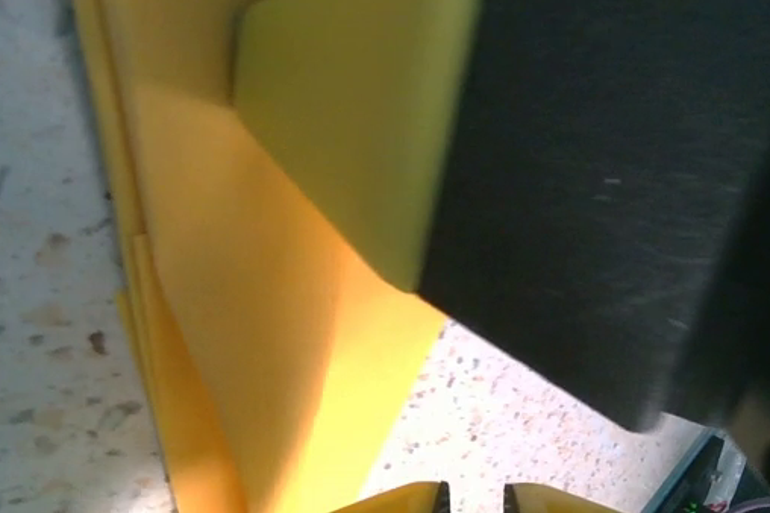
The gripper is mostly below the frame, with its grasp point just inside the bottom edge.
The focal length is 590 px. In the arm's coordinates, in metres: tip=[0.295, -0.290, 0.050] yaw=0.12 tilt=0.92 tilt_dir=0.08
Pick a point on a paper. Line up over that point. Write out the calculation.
Paper: at (273, 342)
Spot straight below the gripper: (318, 412)
Gap right in the image ≈ -0.006 m
Gap up in the image ≈ 0.020 m
Image right, in the arm's axes = (cos(yaw), sin(yaw)) = (cos(0.12), sin(0.12)) = (0.993, 0.120)
Image up, in the arm's axes = (-sin(yaw), cos(yaw)) = (-0.120, 0.993)
Move = gap right · image right + gap up · image up = -0.006 · (0.993, 0.120) + 0.020 · (-0.120, 0.993) = (-0.008, 0.019) m
Target = tip + move = (0.295, -0.290) + (-0.008, 0.019) = (0.287, -0.271) m
Distance to move = √((-0.008)² + 0.019²) = 0.021 m
Lined up already (within 0.02 m)? 0.021 ≥ 0.02, so no
